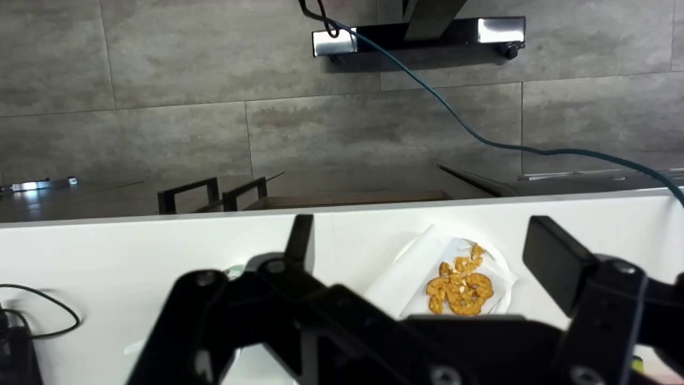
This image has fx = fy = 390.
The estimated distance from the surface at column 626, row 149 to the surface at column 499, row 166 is 0.41m.
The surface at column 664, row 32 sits 1.22m from the camera.
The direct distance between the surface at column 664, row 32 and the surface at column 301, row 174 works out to 1.22m.
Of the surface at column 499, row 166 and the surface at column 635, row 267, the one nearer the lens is the surface at column 635, row 267.
